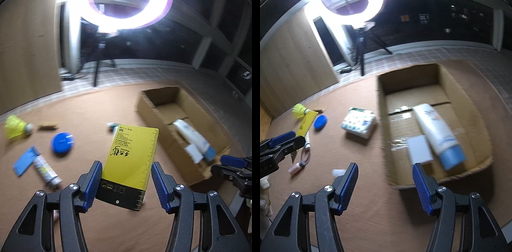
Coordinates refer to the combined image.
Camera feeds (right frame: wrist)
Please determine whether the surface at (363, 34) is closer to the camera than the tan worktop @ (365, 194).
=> no
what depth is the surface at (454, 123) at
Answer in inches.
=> about 8.9 in
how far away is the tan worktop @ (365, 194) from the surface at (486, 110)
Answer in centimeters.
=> about 34.3 cm
